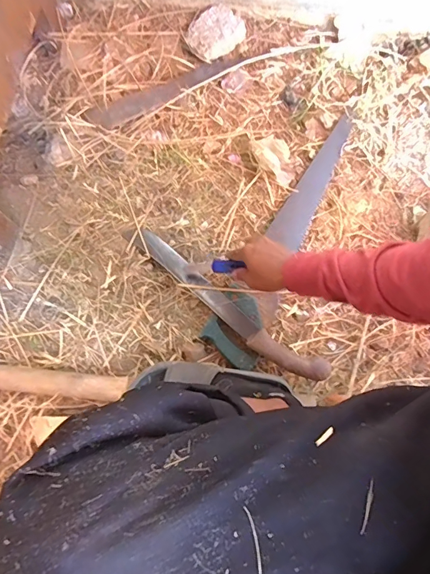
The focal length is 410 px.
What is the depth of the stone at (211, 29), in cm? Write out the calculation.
Edge pixels: (233, 12), (192, 53)
True size ≈ 11.5 cm
Apparent size = √((233 - 192)² + (53 - 12)²) = 58 px
Distance from the camera = focal length × true size / apparent size = 410 × 11.5 / 58 = 81.3 cm
